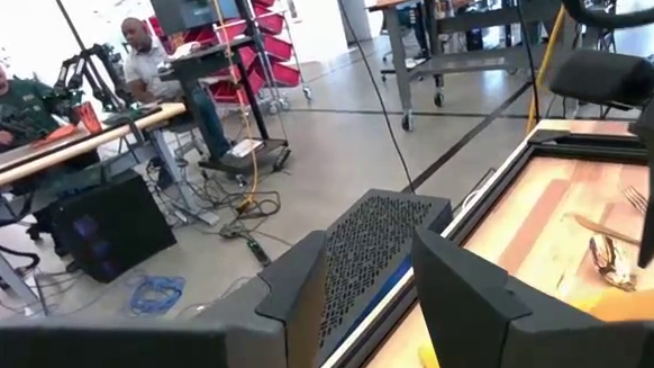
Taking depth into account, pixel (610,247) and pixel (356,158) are 8 ft apart.
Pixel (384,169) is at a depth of 8 ft.
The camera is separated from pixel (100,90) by 8 ft.
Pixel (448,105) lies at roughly 11 ft from the camera.
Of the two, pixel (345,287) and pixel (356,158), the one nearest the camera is pixel (345,287).
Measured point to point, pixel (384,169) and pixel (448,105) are 4 ft apart.
